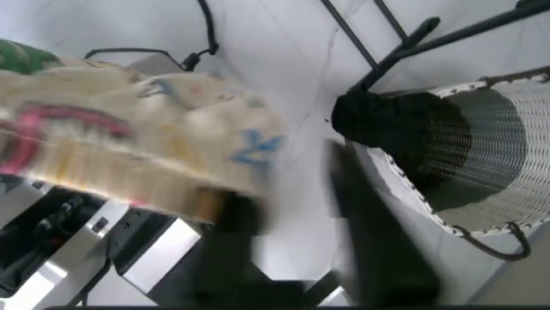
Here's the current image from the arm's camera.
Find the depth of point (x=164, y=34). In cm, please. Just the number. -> 83
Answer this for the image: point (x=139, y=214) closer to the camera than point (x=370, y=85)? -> Yes
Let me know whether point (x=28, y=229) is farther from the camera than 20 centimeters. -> Yes
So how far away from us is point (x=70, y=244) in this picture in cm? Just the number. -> 41
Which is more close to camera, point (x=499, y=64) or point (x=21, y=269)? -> point (x=21, y=269)
